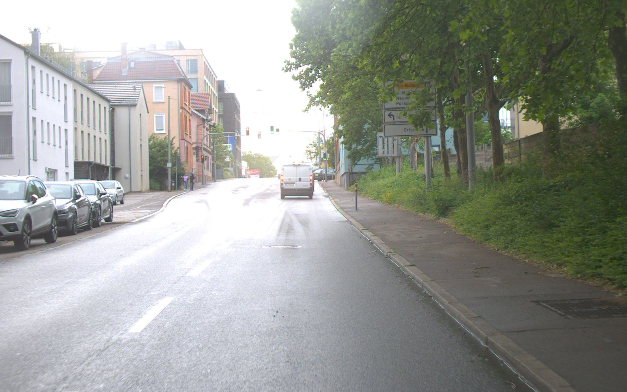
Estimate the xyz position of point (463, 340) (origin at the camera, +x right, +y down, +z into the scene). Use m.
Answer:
(1.43, 1.38, 10.48)

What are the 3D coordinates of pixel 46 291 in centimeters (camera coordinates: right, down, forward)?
(-344, 129, 1449)

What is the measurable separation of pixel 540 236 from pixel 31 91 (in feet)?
144

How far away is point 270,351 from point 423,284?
6200 mm

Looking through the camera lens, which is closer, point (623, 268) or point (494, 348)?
point (494, 348)

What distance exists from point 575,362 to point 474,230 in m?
16.4

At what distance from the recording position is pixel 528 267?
54.8 ft

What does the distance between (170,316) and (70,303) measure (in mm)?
1818

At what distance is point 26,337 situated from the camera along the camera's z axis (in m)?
10.5

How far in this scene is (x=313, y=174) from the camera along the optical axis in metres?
69.9

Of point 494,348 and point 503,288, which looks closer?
point 494,348

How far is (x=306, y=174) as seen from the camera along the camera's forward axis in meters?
69.9

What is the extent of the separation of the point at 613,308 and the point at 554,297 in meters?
1.09

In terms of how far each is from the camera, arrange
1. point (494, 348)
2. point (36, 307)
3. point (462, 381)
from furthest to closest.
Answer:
point (36, 307), point (494, 348), point (462, 381)

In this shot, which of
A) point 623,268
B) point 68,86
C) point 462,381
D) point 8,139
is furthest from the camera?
point 68,86

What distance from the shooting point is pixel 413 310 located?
12857mm

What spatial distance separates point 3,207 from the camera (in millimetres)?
22727

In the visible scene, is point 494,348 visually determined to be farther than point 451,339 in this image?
No

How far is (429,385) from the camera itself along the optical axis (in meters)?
8.22

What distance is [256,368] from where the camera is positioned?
8938 mm

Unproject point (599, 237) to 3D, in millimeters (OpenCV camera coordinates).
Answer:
(4117, 645, 15986)

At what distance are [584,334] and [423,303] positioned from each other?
143 inches

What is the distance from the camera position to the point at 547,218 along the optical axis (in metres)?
18.2
